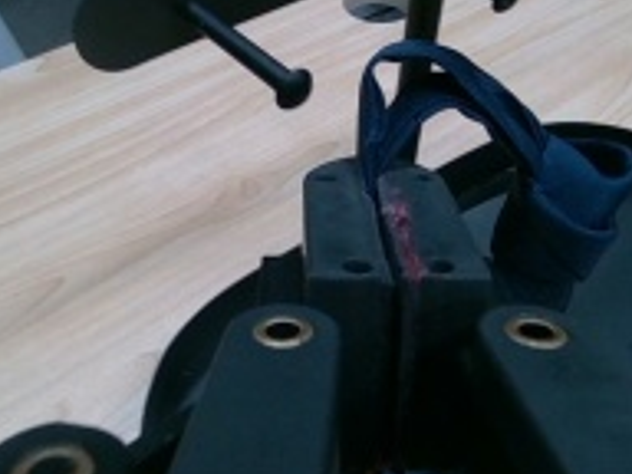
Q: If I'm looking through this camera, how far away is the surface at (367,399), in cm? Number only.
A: 8.5
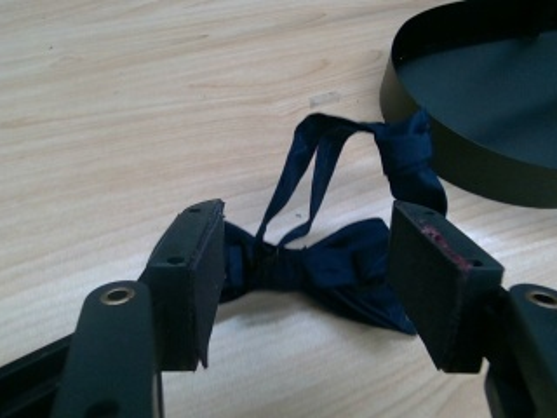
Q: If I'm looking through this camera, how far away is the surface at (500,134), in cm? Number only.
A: 22.4
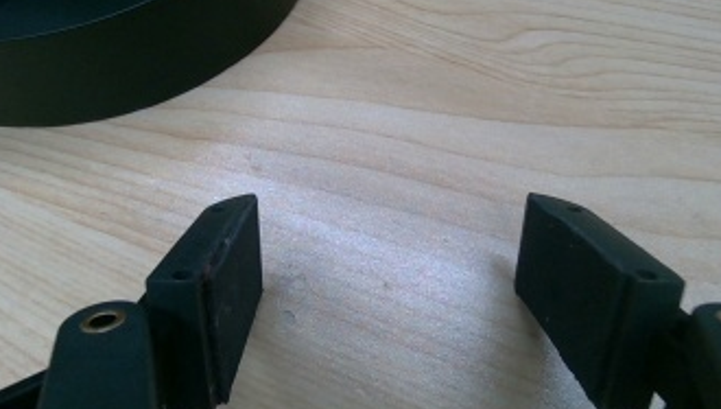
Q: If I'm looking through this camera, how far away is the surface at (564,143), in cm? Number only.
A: 12.5
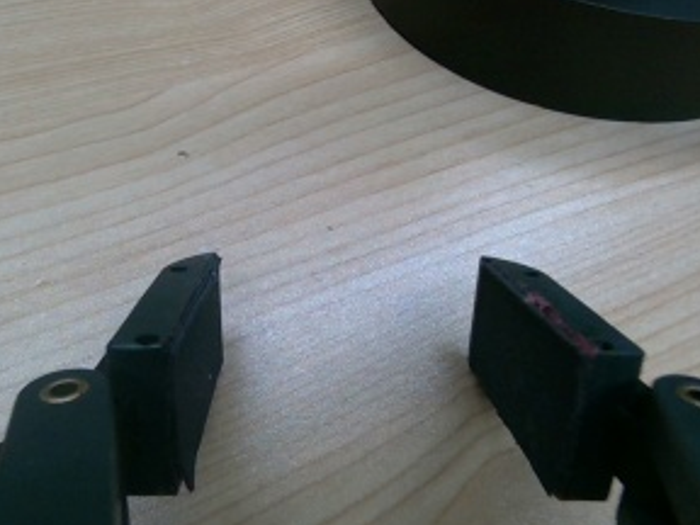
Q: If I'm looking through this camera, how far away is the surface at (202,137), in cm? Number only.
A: 13.6
